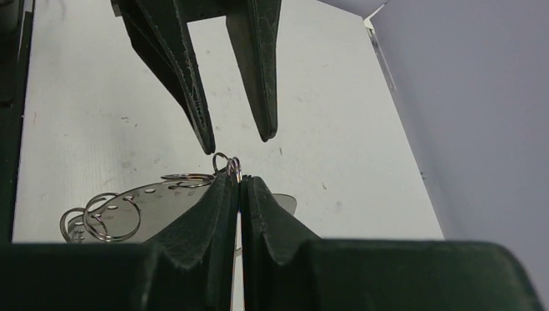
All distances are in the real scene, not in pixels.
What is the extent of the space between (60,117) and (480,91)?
72.3 cm

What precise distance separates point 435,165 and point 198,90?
74.5 centimetres

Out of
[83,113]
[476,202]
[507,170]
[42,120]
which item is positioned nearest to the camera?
[42,120]

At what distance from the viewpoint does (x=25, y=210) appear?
0.333 metres

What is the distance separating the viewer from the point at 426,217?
72.0 centimetres

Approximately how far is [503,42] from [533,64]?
0.068 m

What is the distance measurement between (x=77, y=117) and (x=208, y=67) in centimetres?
21.6

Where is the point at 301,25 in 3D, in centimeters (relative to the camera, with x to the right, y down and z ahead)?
(5.4, -26.9, 74.4)

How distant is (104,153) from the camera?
401mm

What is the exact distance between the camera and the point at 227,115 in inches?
20.89

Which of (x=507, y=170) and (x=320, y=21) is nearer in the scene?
(x=507, y=170)

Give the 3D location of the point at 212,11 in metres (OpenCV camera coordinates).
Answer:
(-0.033, -0.077, 0.187)

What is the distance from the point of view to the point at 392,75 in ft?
2.901

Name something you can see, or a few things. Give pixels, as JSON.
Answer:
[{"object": "small ring", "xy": [226, 162]}]

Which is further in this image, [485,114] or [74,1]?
[485,114]

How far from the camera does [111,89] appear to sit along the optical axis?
1.433ft

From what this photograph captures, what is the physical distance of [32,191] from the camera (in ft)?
1.124

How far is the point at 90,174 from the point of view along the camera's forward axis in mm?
382
